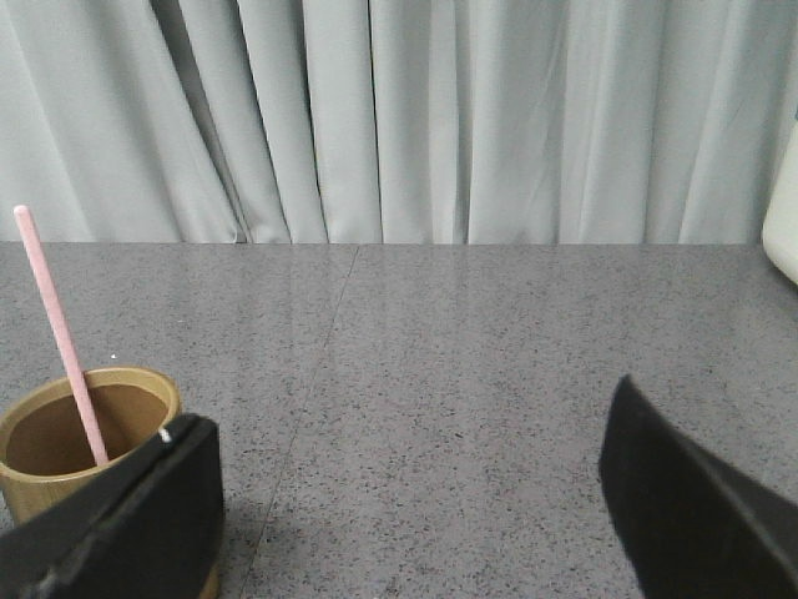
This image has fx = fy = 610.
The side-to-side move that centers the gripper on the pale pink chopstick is 7.2 inches to the left.
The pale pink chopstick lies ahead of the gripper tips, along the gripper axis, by 7.5 inches.
